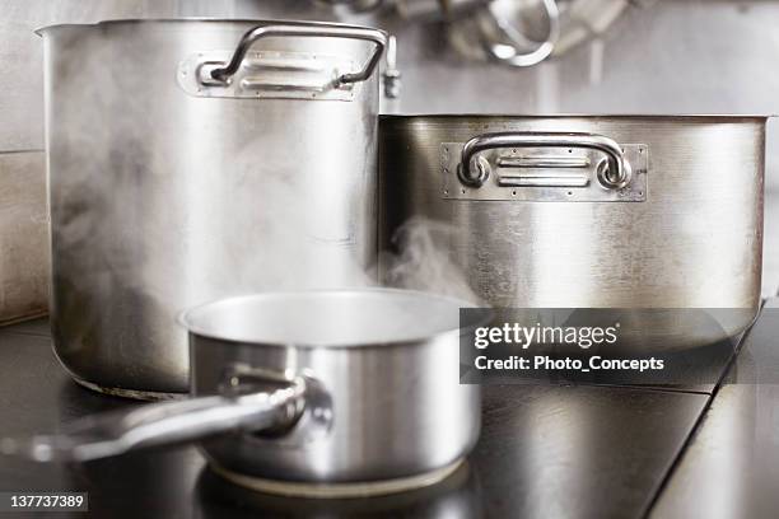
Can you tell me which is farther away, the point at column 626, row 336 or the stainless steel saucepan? The point at column 626, row 336.
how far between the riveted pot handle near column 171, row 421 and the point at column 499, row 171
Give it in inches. 19.0 inches.
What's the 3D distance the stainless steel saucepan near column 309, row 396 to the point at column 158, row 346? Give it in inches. 10.3 inches.
